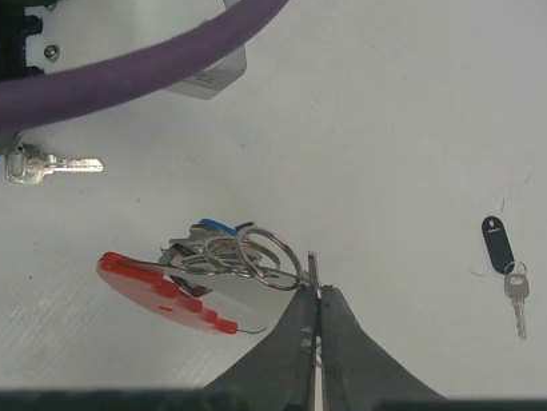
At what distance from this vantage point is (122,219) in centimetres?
32.5

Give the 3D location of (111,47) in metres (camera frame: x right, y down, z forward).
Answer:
(-0.053, -0.052, 0.179)

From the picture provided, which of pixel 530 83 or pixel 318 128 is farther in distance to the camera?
pixel 530 83

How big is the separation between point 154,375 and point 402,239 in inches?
7.75

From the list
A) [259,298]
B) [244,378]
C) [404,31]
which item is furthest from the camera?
[404,31]

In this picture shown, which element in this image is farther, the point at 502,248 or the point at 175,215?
the point at 502,248

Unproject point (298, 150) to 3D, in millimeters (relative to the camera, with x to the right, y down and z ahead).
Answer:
(18, -39, 373)

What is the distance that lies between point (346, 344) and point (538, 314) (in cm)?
37.5

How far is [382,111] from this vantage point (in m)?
0.404

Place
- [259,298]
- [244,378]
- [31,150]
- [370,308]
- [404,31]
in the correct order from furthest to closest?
[404,31] > [370,308] > [31,150] > [259,298] > [244,378]

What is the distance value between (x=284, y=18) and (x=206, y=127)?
0.111m

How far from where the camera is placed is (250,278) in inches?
6.18

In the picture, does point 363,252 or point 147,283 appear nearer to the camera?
point 147,283

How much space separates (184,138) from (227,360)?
14.6cm

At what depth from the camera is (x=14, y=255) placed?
0.303 m

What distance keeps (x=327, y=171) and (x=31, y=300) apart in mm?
205

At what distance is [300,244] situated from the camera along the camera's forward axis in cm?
35.6

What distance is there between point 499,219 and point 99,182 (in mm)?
306

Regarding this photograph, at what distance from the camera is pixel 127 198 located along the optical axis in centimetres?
32.9

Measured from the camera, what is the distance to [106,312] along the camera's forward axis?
30.9 centimetres

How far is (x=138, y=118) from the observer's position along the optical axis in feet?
1.128

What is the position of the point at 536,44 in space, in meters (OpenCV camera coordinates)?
(0.250, -0.153, 0.480)

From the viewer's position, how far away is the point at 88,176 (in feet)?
1.069
